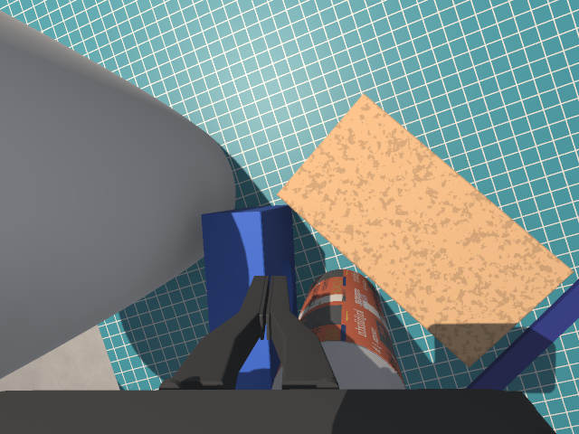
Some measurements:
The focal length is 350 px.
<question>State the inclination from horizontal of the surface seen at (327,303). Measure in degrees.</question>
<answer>90 deg</answer>
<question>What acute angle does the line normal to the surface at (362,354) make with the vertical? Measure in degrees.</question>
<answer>45 deg</answer>
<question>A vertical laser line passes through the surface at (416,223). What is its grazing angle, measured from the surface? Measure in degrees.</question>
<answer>90 deg</answer>
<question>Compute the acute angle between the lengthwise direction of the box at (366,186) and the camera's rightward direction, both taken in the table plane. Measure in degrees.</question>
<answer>41 deg</answer>
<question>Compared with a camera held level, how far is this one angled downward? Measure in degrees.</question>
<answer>80 deg</answer>
